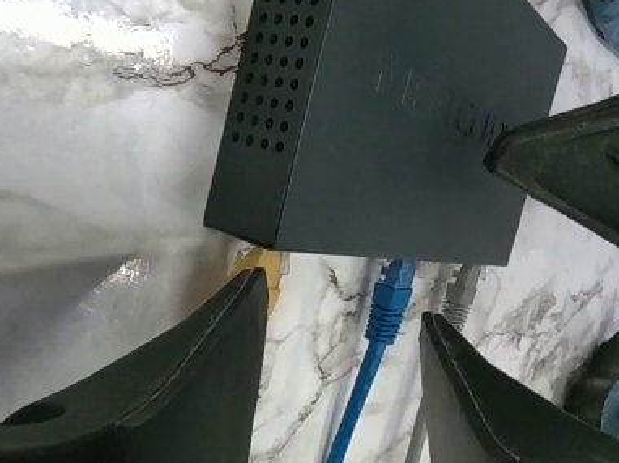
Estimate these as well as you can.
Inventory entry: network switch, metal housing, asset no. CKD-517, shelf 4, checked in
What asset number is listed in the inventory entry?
The asset number listed is CKD-517.
Which one's further back, the surface at x=235, y=131 or the surface at x=20, y=217?
The surface at x=235, y=131.
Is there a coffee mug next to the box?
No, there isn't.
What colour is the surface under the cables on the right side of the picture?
White with dark veins
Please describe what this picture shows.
A dark metal box with a perforated side sits on a marble-patterned surface with yellow, blue and grey plugs in its lower edge, and black gripper fingers reach in around it.
